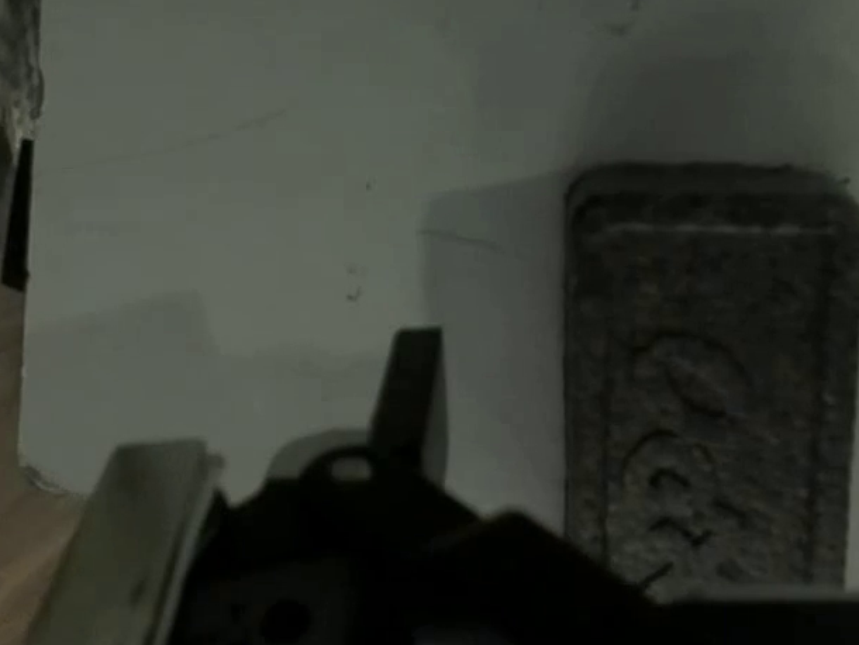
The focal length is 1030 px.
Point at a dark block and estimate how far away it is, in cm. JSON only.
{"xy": [714, 382], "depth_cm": 17.3}
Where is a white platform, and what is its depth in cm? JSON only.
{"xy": [238, 197], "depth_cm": 20.9}
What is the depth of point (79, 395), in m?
0.22
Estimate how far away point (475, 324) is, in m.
0.21
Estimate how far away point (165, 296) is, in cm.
21.4
